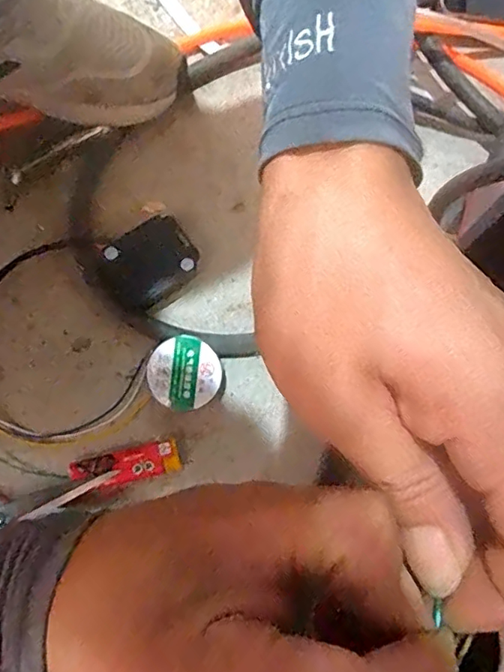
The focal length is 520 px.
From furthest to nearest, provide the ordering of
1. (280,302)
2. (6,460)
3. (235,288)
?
(235,288) > (6,460) > (280,302)

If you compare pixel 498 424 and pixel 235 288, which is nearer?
pixel 498 424

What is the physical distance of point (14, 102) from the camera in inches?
17.62

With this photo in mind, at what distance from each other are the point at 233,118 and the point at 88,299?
0.216 meters

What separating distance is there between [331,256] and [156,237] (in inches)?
11.72

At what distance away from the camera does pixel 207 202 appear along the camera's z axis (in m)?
0.453

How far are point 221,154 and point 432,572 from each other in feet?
1.312

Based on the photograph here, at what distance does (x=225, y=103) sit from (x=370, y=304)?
409 mm

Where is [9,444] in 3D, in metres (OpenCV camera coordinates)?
(-0.180, 0.080, 0.387)

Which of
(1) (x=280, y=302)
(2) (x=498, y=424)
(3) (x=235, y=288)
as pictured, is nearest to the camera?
(2) (x=498, y=424)

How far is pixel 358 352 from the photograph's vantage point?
13.8cm

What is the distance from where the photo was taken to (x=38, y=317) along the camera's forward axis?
0.418 meters

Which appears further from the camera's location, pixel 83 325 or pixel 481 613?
pixel 83 325

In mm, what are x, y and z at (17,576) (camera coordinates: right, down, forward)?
(-72, 74, 161)

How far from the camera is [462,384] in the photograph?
5.03 inches

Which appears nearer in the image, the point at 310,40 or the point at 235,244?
the point at 310,40

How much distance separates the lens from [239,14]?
500mm

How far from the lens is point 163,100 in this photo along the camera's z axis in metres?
0.430

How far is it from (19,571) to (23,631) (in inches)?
0.66

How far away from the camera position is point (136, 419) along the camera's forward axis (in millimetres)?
400

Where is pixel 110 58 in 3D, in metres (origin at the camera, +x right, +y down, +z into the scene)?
(-0.111, -0.217, 0.409)

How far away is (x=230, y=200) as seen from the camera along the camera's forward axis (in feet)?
1.489

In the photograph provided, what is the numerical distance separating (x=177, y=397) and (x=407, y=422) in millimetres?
265
